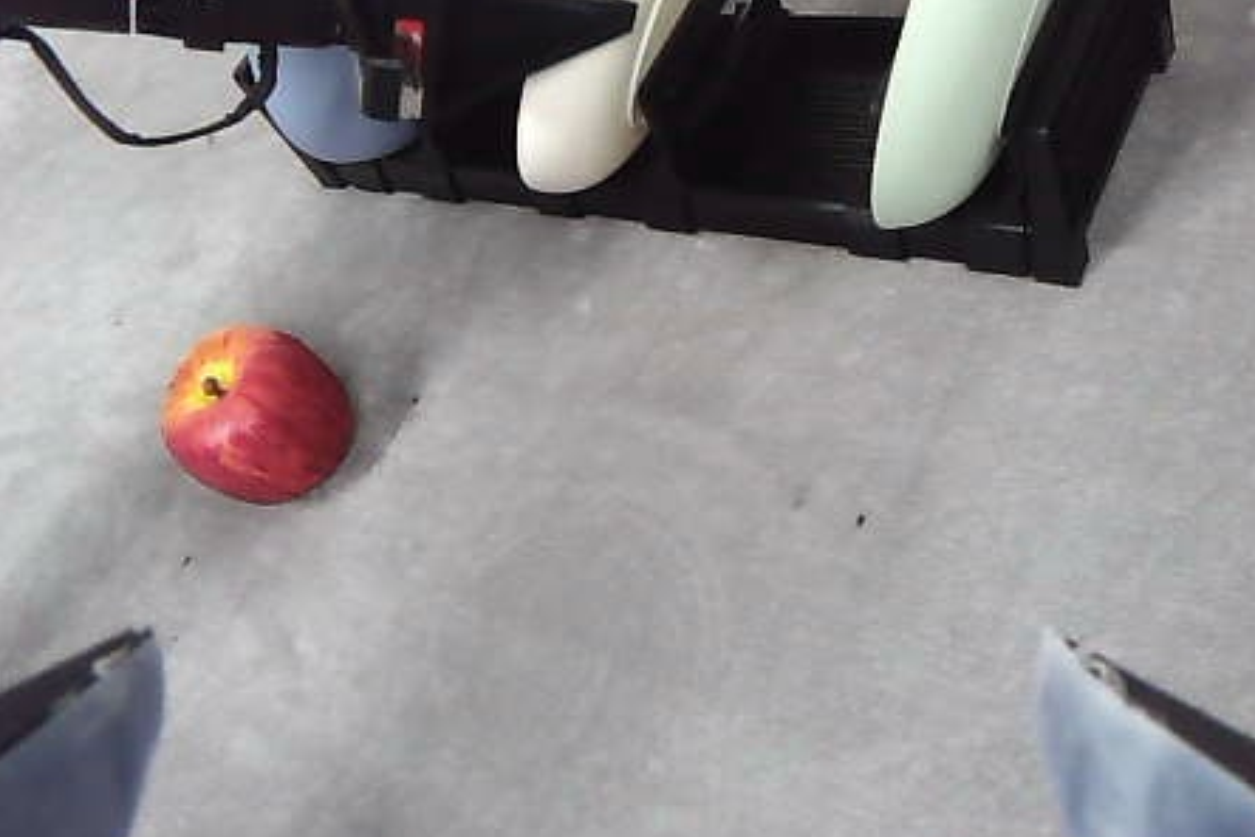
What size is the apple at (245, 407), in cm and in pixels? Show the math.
True size: about 7.5 cm
Edge pixels: (190, 352), (320, 482)
Size in pixels = sqrt((320 - 190)^2 + (482 - 352)^2) = 184 px
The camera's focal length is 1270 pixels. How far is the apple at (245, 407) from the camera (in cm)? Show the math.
Distance = focal length * true size / size in pixels = 1270 * 7.5 / 184 = 51.8 cm
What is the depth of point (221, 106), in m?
0.753
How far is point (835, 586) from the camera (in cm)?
42.7
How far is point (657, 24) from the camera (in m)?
0.461
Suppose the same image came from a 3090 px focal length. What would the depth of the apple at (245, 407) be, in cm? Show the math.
Distance = focal length * true size / size in pixels = 3090 * 7.5 / 184 = 126.0 cm
